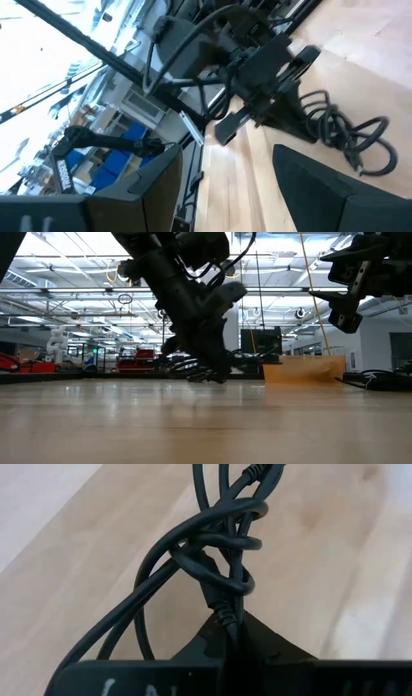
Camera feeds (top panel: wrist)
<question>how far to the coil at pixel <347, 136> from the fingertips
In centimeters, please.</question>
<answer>19.5</answer>
